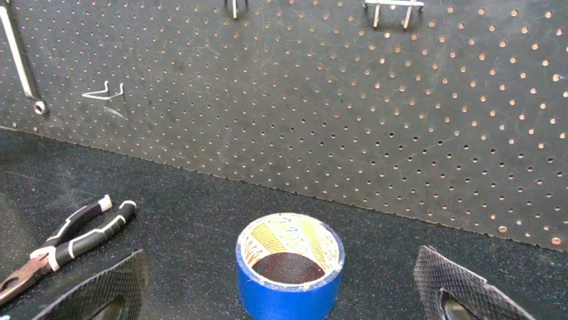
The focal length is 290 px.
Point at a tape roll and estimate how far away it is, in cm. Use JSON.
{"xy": [280, 234], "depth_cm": 29.1}
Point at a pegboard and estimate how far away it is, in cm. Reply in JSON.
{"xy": [391, 119], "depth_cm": 32.3}
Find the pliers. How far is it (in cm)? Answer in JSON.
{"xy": [62, 248], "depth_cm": 28.1}
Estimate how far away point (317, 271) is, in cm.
28.9
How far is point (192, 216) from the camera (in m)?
0.353
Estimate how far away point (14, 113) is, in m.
0.514
